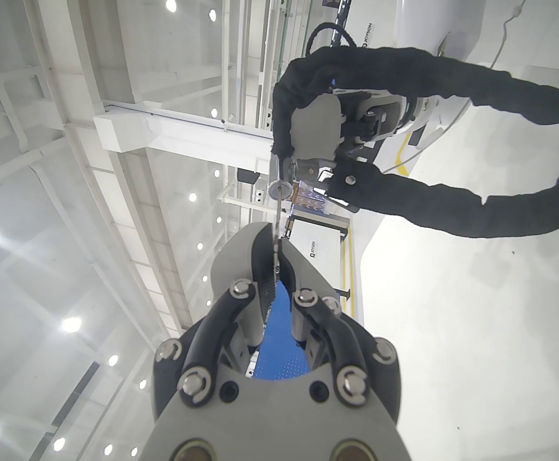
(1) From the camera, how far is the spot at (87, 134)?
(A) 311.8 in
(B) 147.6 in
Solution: B
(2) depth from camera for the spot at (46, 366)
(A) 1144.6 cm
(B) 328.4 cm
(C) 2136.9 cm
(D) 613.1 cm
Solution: B
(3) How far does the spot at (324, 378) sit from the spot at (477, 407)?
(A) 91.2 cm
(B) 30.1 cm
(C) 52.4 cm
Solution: B
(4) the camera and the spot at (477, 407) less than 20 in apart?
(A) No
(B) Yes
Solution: B
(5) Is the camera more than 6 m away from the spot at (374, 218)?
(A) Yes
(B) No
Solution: B
